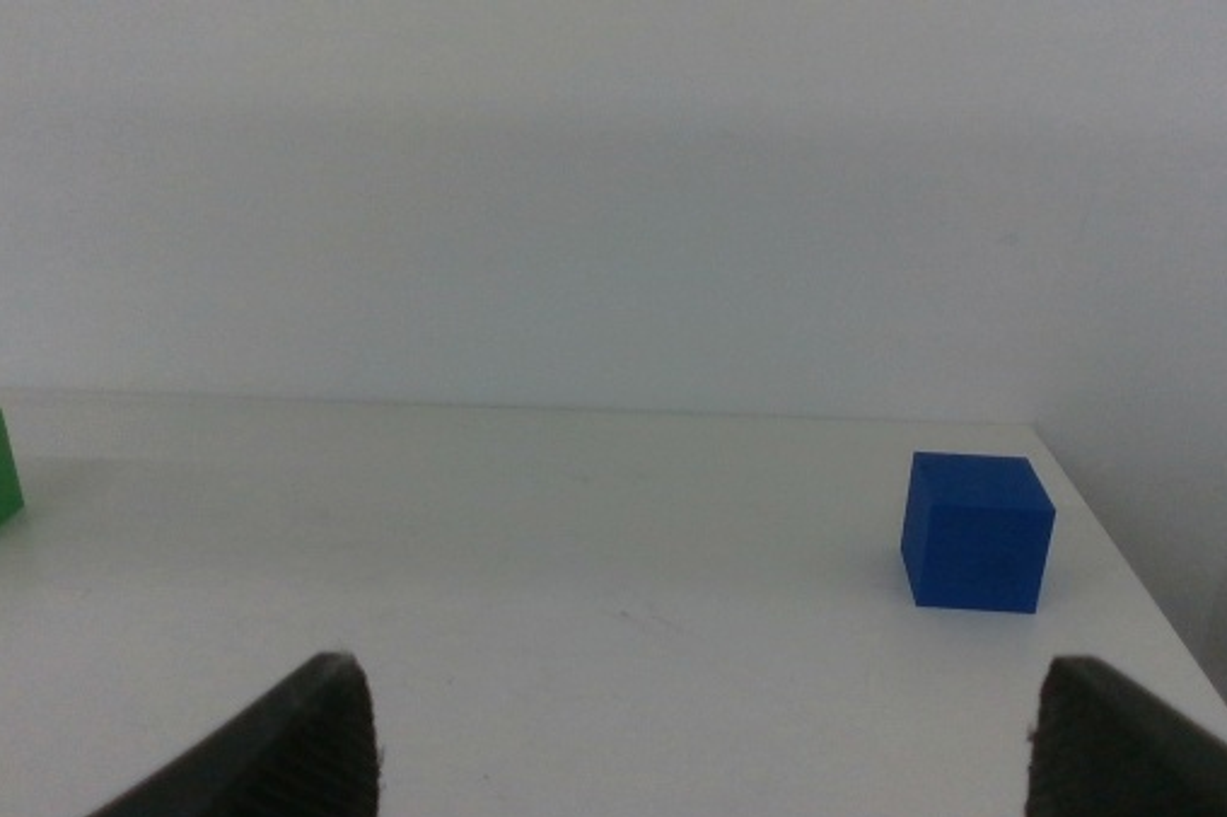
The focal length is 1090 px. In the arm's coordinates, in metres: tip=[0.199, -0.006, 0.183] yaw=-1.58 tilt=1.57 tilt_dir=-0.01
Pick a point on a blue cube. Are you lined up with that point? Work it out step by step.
Blue cube: pixel (981, 508)
Going straight down, the gripper lands: below the image
Error right in the image ≈ 0.135 m
Error up in the image ≈ 0.325 m
Image right, in the arm's axes = (cos(yaw), sin(yaw)) = (cos(-1.58), sin(-1.58)) = (-0.009, -1.000)
Image up, in the arm's axes = (-sin(yaw), cos(yaw)) = (1.000, -0.009)
Move = error right * image right + error up * image up = 0.135 * (-0.009, -1.000) + 0.325 * (1.000, -0.009) = (0.324, -0.138) m
Goal = tip + move = (0.199, -0.006) + (0.324, -0.138) = (0.523, -0.144) m
Distance to move = sqrt(0.324^2 + (-0.138)^2) = 0.352 m
Lined up (within 0.02 m)? 0.352 >= 0.02, so no
